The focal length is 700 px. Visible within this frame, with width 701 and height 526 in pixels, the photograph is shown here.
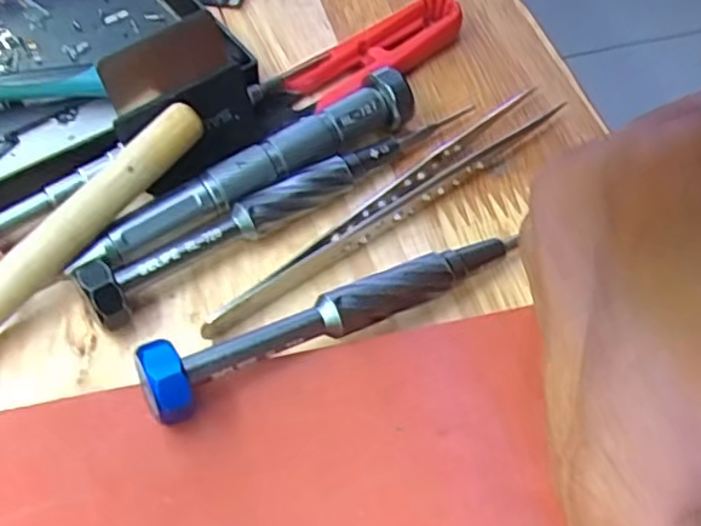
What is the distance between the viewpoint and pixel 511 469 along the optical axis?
0.153 m

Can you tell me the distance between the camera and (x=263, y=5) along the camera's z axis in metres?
0.251

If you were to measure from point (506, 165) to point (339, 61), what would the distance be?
0.064 meters

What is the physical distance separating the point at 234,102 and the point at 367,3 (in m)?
0.083

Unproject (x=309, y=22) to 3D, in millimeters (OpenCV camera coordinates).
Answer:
(-15, -85, 248)

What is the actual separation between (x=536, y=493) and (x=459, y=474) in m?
0.017

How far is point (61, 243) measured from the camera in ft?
0.551

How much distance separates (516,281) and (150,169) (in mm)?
101

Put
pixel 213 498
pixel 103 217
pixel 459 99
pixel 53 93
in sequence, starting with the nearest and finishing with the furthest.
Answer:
pixel 213 498 → pixel 103 217 → pixel 53 93 → pixel 459 99

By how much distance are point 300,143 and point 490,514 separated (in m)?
0.110

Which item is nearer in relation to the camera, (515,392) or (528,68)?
(515,392)

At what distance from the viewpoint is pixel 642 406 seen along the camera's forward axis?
0.315ft

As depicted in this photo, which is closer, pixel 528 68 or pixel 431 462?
pixel 431 462

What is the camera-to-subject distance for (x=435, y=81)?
236mm

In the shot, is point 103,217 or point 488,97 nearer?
point 103,217

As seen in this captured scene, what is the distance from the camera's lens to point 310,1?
256 mm

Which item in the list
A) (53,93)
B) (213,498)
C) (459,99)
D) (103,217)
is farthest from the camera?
(459,99)

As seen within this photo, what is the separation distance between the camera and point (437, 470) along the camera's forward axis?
0.152m

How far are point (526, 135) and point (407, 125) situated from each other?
0.122ft

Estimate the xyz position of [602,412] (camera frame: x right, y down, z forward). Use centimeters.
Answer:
(3.5, 2.1, 10.0)

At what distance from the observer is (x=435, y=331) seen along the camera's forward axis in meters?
0.172

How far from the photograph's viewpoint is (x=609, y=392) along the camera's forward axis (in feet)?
0.326

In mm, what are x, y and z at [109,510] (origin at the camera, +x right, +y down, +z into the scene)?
(-50, 51, 144)
